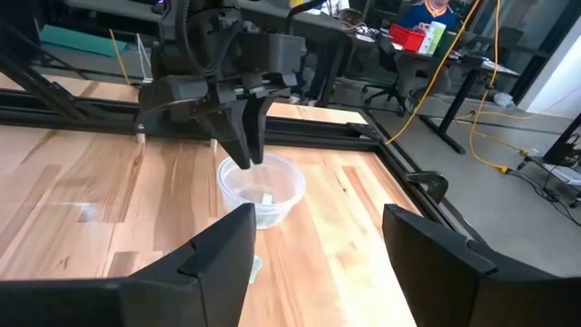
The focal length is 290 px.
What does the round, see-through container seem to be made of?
It seems to be made of clear plastic.

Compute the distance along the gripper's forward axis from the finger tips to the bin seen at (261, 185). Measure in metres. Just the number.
0.267

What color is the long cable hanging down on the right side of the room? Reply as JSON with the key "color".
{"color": "orange"}

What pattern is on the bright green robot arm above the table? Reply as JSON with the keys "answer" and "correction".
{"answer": null, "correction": "The robot arm above the table is black, not bright green."}

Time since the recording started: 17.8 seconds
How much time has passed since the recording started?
17.8 seconds

